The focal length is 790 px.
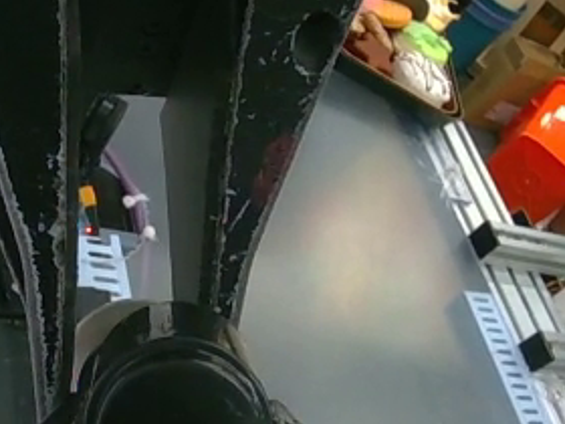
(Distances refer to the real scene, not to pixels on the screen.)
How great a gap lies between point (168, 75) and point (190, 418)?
8.8 cm

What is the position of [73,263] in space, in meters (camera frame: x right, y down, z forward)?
(-0.035, 0.009, 0.131)

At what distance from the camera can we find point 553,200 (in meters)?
2.720

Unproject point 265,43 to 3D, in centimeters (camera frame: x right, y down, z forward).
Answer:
(-0.3, -2.5, 12.4)

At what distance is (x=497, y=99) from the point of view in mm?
3008

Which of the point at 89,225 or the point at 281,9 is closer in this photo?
the point at 281,9

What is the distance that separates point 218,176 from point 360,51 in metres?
0.763

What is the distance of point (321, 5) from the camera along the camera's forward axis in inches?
4.83

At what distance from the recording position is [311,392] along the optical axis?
22.06 inches

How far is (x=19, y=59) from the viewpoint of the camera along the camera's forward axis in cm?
11.5

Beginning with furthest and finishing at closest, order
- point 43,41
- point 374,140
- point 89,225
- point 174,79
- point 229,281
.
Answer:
point 374,140 → point 89,225 → point 174,79 → point 229,281 → point 43,41

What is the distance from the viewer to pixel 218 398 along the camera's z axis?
0.107m

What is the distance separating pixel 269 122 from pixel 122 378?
48 millimetres

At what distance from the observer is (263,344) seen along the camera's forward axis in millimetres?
565

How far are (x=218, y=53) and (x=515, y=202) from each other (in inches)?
108.46

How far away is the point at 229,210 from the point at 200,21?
0.130ft

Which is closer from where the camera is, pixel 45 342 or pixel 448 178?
pixel 45 342

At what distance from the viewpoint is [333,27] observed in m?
0.126

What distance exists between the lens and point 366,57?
34.34 inches

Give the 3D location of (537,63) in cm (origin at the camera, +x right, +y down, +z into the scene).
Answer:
(87.7, -50.6, 299.7)

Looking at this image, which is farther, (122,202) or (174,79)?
(122,202)

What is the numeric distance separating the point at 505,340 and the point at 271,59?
2.156 feet

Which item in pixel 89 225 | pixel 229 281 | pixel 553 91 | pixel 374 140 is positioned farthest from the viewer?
pixel 553 91
